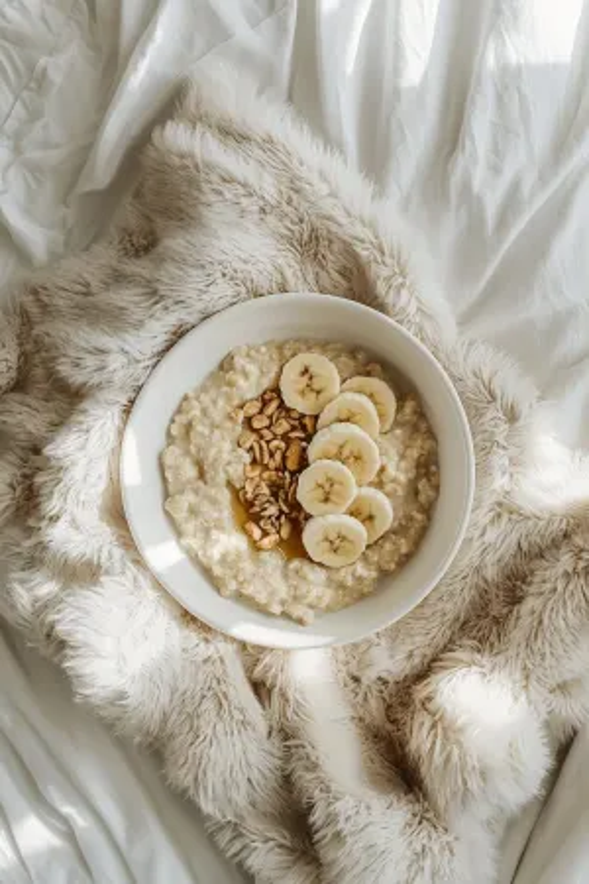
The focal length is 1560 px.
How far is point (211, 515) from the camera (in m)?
0.77
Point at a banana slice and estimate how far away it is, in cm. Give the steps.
Location: (348, 450)
Opposite edges: (315, 435), (379, 464)
Apparent size = √((379 - 315)² + (464 - 435)²) = 70 px
Actual size ≈ 3.5 cm
Distance = focal length · actual size / apparent size = 1560 · 3.5 / 70 = 78.0 cm
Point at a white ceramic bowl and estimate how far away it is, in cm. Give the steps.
Location: (199, 366)
Opposite edges: (152, 378), (450, 558)
Apparent size = √((450 - 152)² + (558 - 378)²) = 348 px
Actual size ≈ 17.2 cm
Distance = focal length · actual size / apparent size = 1560 · 17.2 / 348 = 77.1 cm
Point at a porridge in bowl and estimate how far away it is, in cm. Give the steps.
Location: (299, 476)
Opposite edges: (262, 346), (338, 607)
Apparent size = √((338 - 262)² + (607 - 346)²) = 272 px
Actual size ≈ 13.5 cm
Distance = focal length · actual size / apparent size = 1560 · 13.5 / 272 = 77.4 cm
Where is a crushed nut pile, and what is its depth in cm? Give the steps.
Location: (273, 468)
Opposite edges: (269, 549), (275, 389)
Apparent size = √((275 - 269)² + (549 - 389)²) = 160 px
Actual size ≈ 8.0 cm
Distance = focal length · actual size / apparent size = 1560 · 8.0 / 160 = 78.0 cm
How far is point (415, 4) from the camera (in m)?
0.78
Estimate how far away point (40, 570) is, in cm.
76.3
